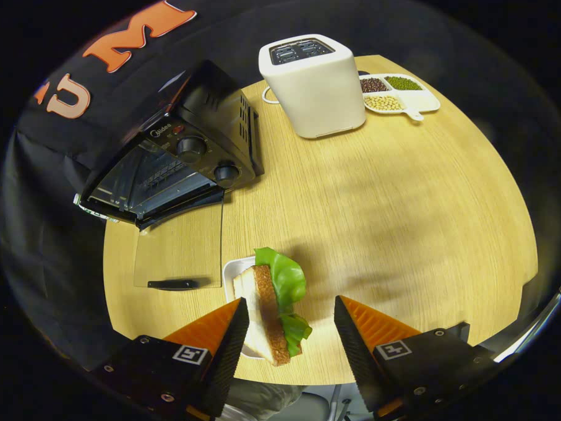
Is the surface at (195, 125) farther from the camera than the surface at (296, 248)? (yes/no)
No

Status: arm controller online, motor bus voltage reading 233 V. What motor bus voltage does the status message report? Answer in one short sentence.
The reported motor bus voltage is 233 V.

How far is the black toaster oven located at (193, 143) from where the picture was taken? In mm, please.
203 millimetres

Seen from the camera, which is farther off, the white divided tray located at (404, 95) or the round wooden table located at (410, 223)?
The white divided tray

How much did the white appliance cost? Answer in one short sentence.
The photo can't tell us what it cost.

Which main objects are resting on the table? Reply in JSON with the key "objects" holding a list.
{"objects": ["black toaster oven", "white toaster", "white divided tray", "sandwich with lettuce", "white dish", "cutting board", "dark-handled knife"]}

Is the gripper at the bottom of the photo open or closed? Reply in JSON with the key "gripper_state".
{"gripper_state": "open"}

